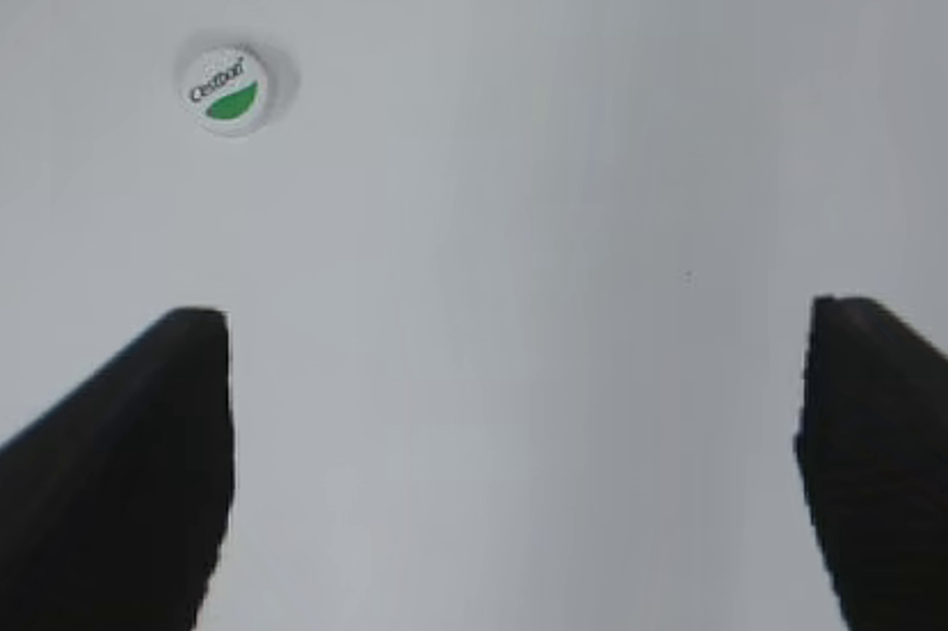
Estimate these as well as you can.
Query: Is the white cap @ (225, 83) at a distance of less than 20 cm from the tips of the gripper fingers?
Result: Nope
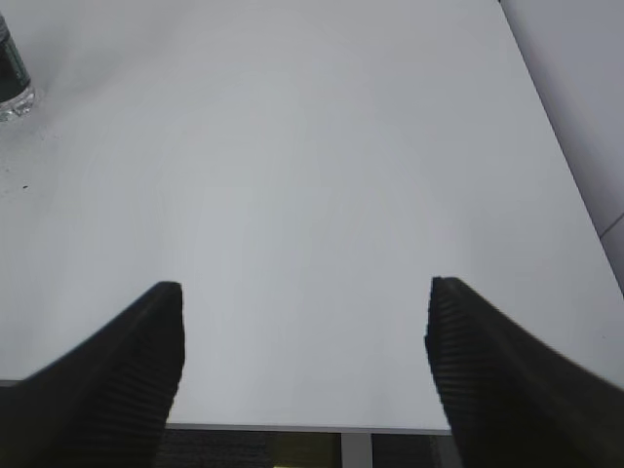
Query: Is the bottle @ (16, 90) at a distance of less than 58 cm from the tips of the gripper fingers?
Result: Yep
